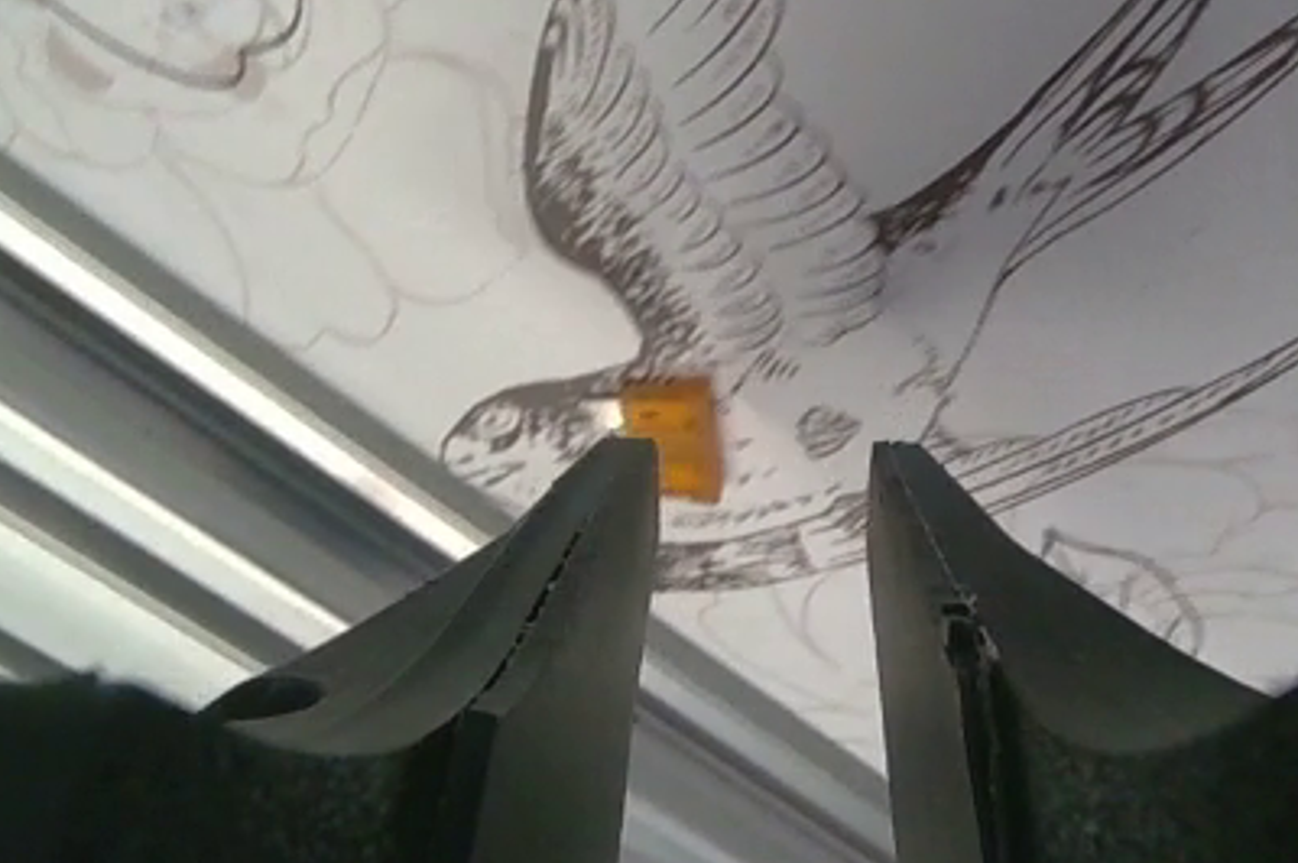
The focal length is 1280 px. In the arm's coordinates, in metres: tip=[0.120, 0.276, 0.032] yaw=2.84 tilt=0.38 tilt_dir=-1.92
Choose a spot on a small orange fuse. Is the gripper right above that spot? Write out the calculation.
Small orange fuse: pixel (673, 413)
Where the gripper would land: (733, 356)
Error right in the image ≈ -0.009 m
Error up in the image ≈ -0.009 m
Image right, in the arm's axes = (cos(yaw), sin(yaw)) = (cos(2.84), sin(2.84)) = (-0.955, 0.297)
Image up, in the arm's axes = (-sin(yaw), cos(yaw)) = (-0.297, -0.955)
Move = error right × image right + error up × image up = -0.009 × (-0.955, 0.297) + (-0.009) × (-0.297, -0.955) = (0.011, 0.006) m
Goal = tip + move = (0.120, 0.276) + (0.011, 0.006) = (0.131, 0.282) m
Length of the move = √(0.011² + 0.006²) = 0.013 m
Lined up (within 0.02 m)? 0.013 < 0.02, so yes
